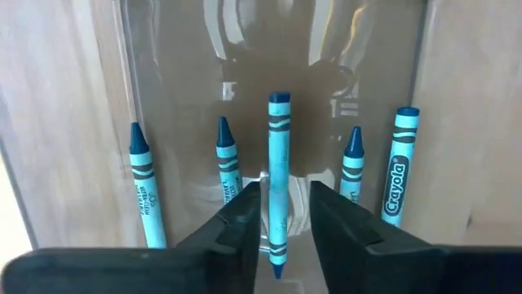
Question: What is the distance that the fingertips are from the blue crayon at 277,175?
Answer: Approximately 0.9 cm.

